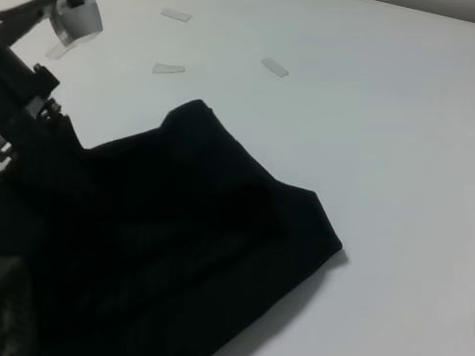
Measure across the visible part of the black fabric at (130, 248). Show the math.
Physical size: about 15.9 cm
Edge pixels: (49, 151), (215, 349)
Apparent size = sqrt((215 - 49)^2 + (349 - 151)^2) = 258 px
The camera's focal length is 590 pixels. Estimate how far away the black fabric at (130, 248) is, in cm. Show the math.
Distance from the camera = focal length * physical size / apparent size = 590 * 15.9 / 258 = 36.4 cm
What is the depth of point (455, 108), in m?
0.554
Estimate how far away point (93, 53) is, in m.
0.571
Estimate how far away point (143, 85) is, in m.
0.546
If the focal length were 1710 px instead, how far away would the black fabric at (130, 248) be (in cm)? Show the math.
Distance from the camera = focal length * physical size / apparent size = 1710 * 15.9 / 258 = 105.4 cm
